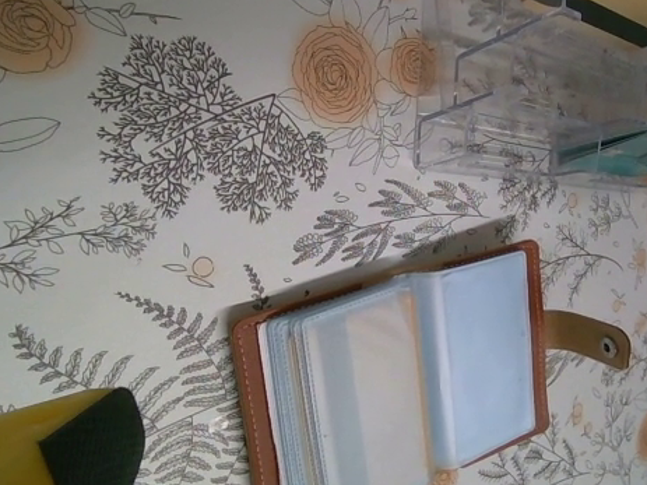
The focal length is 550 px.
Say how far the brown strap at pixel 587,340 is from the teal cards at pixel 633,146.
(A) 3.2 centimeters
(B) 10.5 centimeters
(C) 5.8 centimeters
(B)
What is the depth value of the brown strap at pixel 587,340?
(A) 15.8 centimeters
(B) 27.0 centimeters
(B)
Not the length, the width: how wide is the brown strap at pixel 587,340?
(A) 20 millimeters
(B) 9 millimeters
(A)
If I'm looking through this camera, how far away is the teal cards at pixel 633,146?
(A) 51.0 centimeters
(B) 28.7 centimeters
(B)
